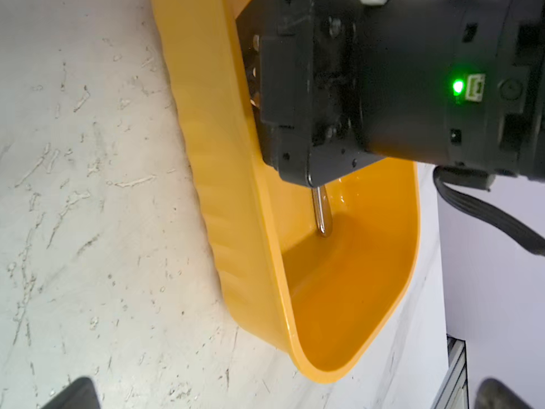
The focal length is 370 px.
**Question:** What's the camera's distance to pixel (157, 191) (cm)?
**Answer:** 19.5 centimetres

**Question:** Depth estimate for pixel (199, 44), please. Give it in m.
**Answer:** 0.156 metres

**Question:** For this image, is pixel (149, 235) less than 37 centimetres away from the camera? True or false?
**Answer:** True

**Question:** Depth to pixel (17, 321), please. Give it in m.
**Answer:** 0.155 metres

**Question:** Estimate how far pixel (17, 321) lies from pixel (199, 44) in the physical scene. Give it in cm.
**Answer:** 12.6 centimetres

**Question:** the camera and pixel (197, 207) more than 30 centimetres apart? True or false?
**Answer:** False

